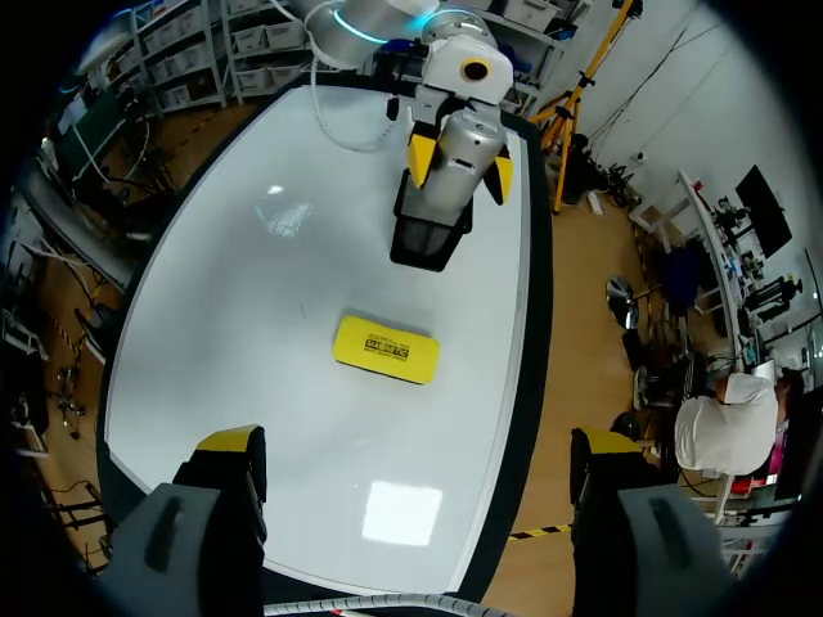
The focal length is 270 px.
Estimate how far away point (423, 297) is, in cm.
33.2
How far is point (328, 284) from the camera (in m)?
0.316
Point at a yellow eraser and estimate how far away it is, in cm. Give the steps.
Location: (369, 346)
Endpoints: (336, 336), (436, 364)
Size in pixels = √((436 − 336)² + (364 − 336)²) = 104 px
Actual size ≈ 10.8 cm
Depth = focal length × actual size / size in pixels = 270 × 10.8 / 104 = 28.0 cm
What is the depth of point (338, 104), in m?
0.436
